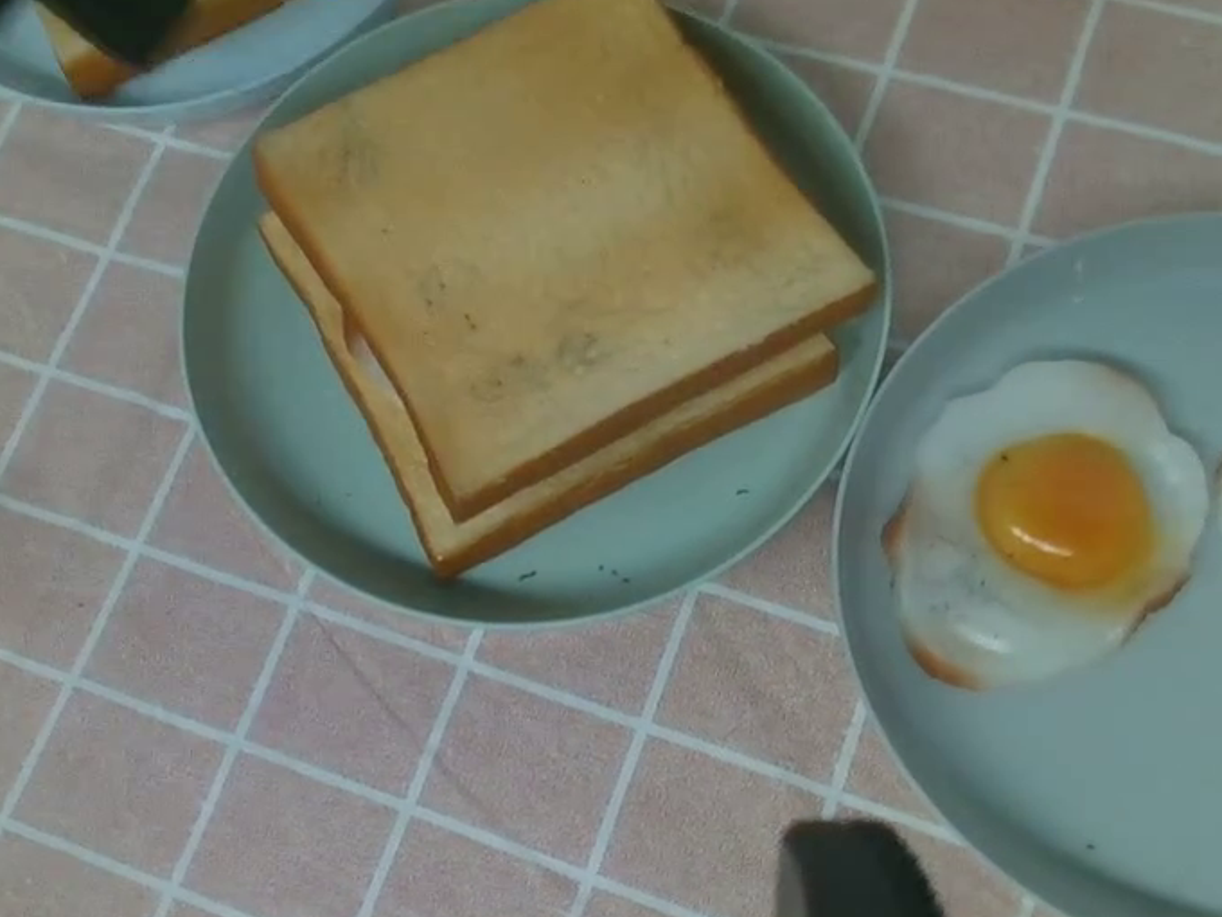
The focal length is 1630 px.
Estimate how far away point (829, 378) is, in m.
0.417
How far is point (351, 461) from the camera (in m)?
0.437
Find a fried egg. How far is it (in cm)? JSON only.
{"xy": [1046, 525], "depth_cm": 39.3}
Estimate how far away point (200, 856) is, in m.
0.410
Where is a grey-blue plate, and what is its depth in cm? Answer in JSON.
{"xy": [1118, 774], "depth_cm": 38.0}
